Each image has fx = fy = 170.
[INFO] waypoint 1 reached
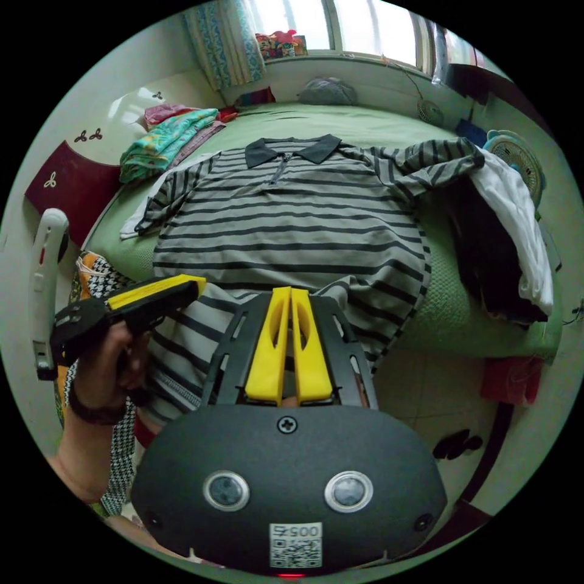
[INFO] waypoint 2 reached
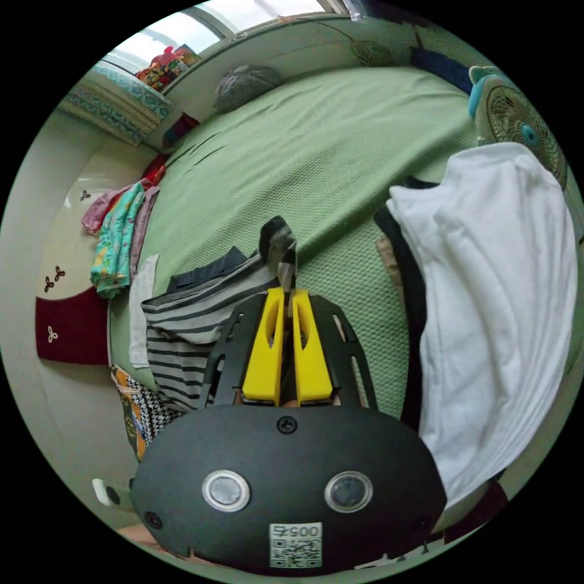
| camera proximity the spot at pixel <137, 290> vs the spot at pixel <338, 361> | The spot at pixel <338, 361> |
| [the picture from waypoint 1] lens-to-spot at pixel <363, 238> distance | 20.3 centimeters |
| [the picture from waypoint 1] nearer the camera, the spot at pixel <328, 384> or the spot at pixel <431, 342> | The spot at pixel <328, 384> |
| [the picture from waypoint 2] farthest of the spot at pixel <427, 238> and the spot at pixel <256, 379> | The spot at pixel <427, 238> |
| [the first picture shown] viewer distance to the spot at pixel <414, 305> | 17.9 centimeters |
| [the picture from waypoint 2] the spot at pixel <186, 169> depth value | 50.1 centimeters |
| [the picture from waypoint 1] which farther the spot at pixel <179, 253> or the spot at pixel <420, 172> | The spot at pixel <179, 253> |
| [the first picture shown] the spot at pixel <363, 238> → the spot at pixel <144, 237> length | 46.6 centimeters |
